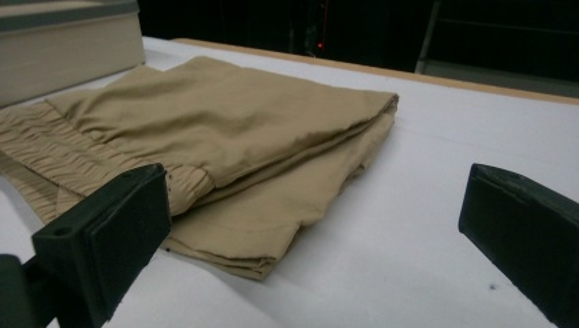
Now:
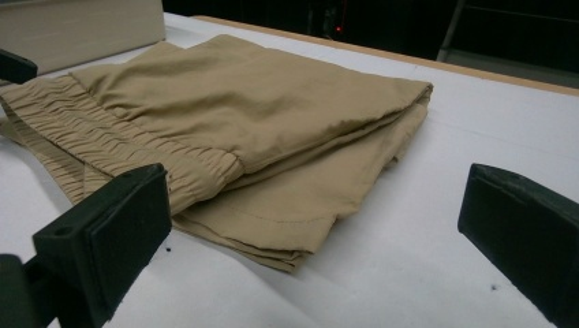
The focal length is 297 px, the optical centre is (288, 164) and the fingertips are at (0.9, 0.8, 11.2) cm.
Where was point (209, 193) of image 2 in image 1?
[180, 208]
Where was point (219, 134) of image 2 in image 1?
[193, 151]
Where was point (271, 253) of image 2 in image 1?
[240, 262]
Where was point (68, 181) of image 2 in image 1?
[42, 204]
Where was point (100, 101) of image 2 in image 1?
[76, 126]
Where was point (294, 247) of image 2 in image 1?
[259, 254]
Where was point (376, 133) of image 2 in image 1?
[345, 143]
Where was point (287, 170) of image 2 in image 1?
[259, 182]
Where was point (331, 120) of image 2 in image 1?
[299, 133]
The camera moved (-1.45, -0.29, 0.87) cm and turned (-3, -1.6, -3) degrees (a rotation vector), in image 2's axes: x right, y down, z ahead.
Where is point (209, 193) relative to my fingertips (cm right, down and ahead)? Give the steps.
In image 1: (180, 208)
Lens distortion: small
With the camera's turn undone = (180, 208) rotated by (3, 1.6, 3) degrees = (188, 186)
Parallax in x = 188 − 209 = -21 px
Pixels from centre = 188 − 288 = -100 px
Depth = (focal length × move right − pixels from centre × move ahead) / parallax = (297 × (-1.45) − (-100) × 0.87) / (-21) = (-430.65 − (-87)) / (-21) = -343.65 / (-21) = 16.4 cm
Right of the camera = (x − centre x) × depth / focal length = (209 − 288) × 16.4 / 297 = -4.4 cm
Down from the camera = (y − centre y) × depth / focal length = (193 − 164) × 16.4 / 297 = 1.6 cm
Offset = (right, down, depth) − fingertips = (-4.4, 1.6, 16.4) − (0.9, 0.8, 11.2) = (-5.3, 0.8, 5.2) cm
Is that point where the fingertips would close? no
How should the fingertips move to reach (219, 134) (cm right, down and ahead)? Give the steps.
In image 1: (193, 151)
Lens distortion: small
With the camera's turn undone = (193, 151) rotated by (3, 1.6, 3) degrees = (203, 131)
Parallax in x = 203 − 219 = -16 px
Pixels from centre = 203 − 288 = -85 px
Depth = (focal length × move right − pixels from centre × move ahead) / parallax = (297 × (-1.45) − (-85) × 0.87) / (-16) = (-430.65 − (-73.95)) / (-16) = -356.7 / (-16) = 22.3 cm
Right of the camera = (x − centre x) × depth / focal length = (219 − 288) × 22.3 / 297 = -5.2 cm
Down from the camera = (y − centre y) × depth / focal length = (134 − 164) × 22.3 / 297 = -2.3 cm
Offset = (right, down, depth) − fingertips = (-5.2, -2.3, 22.3) − (0.9, 0.8, 11.2) = (-6.1, -3.1, 11.1) cm
Is that point where the fingertips would close? no
